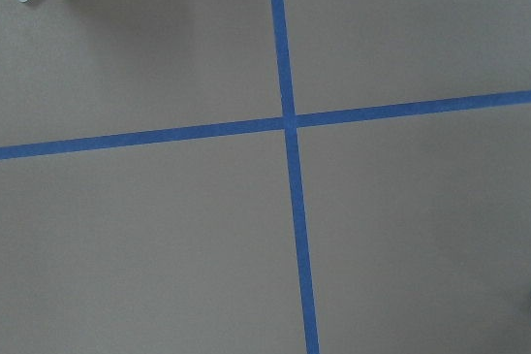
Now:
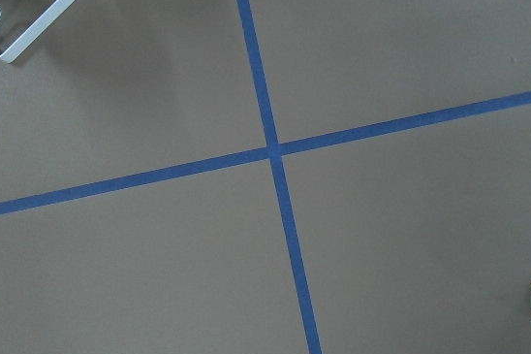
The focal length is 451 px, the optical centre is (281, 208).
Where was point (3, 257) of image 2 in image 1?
[0, 203]
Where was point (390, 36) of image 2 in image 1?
[422, 15]
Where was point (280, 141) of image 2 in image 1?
[297, 112]
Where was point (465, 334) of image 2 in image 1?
[464, 327]
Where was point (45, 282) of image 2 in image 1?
[41, 233]
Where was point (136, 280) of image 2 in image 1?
[135, 241]
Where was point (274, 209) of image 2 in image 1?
[284, 182]
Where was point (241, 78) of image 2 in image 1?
[263, 42]
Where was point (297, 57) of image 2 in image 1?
[324, 27]
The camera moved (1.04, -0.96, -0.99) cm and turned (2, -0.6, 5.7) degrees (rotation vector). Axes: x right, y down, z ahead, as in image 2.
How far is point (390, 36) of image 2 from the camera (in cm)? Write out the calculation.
Match in image 1: (422, 15)
Lens distortion: small
Without the rotation = (422, 15) rotated by (-2, 0.6, -5.7) degrees = (406, 20)
Shift in x = 406 - 390 = 16 px
Pixels from centre = 406 - 281 = 125 px
Depth = (focal length · move right - pixels from centre · move ahead) / shift = (451 · 1.04 - 125 · (-0.99)) / 16 = (469.04 - (-123.75)) / 16 = 592.79 / 16 = 37.0 cm
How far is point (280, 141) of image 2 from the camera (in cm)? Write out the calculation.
Match in image 1: (297, 112)
Lens distortion: small
Without the rotation = (297, 112) rotated by (-2, 0.6, -5.7) degrees = (293, 127)
Shift in y = 127 - 141 = -14 px
Pixels from centre = 127 - 208 = -81 px
Depth = (focal length · move down - pixels from centre · move ahead) / shift = (451 · (-0.96) - (-81) · (-0.99)) / (-14) = (-432.96 - 80.19) / (-14) = -513.15 / (-14) = 36.7 cm
